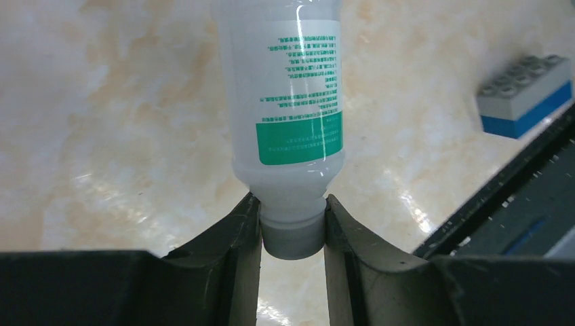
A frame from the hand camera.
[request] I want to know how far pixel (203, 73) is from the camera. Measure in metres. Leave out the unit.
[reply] 0.178
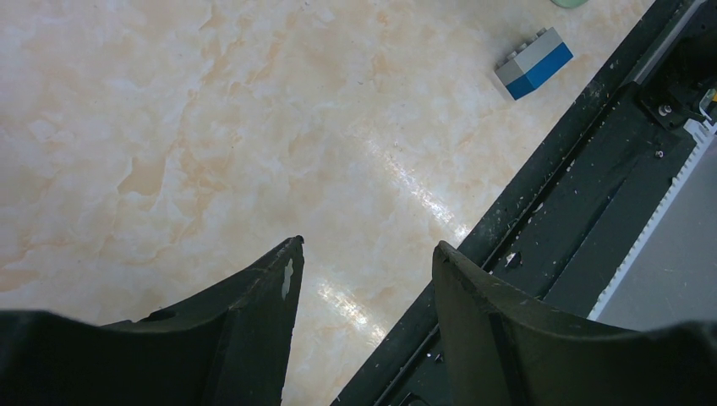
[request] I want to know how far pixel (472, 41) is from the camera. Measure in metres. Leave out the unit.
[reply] 0.381
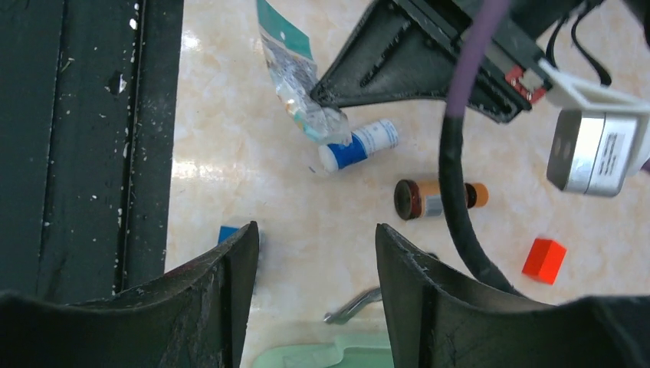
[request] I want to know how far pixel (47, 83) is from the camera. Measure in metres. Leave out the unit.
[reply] 0.299
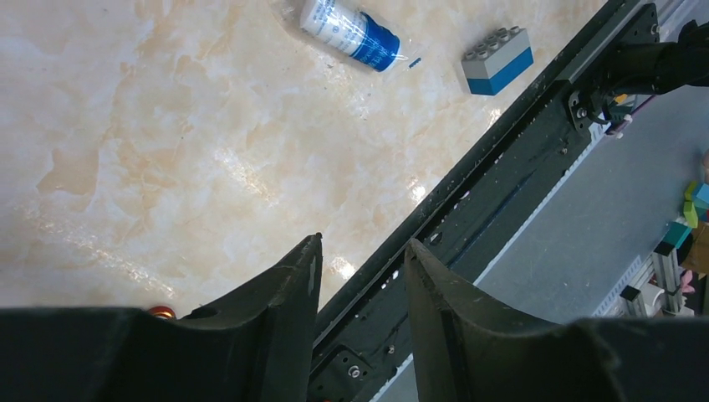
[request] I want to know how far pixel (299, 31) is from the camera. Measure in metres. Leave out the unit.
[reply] 0.285
